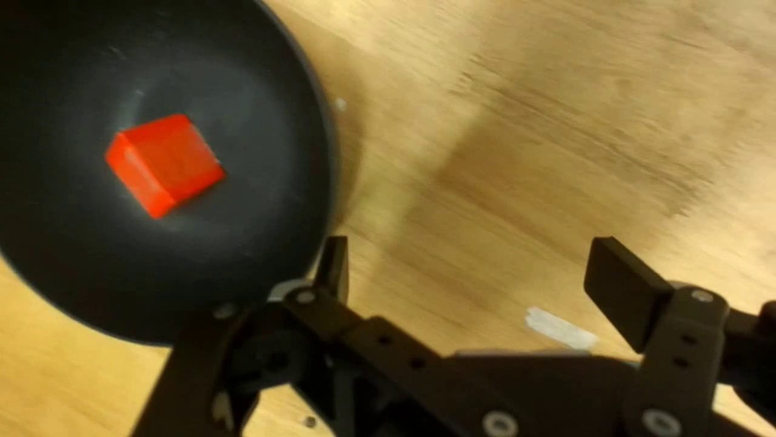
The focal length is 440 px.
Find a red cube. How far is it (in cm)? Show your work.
Pixel: (167, 160)
Endpoints: (125, 186), (201, 135)
Size in the image = √((201 - 125)² + (186 - 135)²) = 92 px
True size ≈ 4.6 cm
Depth = focal length × true size / size in the image = 440 × 4.6 / 92 = 22.0 cm
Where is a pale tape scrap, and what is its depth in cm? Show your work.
Pixel: (561, 328)
Endpoints: (525, 314), (593, 347)
Size in the image = √((593 - 525)² + (347 - 314)²) = 76 px
True size ≈ 4.2 cm
Depth = focal length × true size / size in the image = 440 × 4.2 / 76 = 24.3 cm
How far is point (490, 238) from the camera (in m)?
0.241
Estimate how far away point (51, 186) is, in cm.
22.7
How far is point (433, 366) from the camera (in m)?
0.083
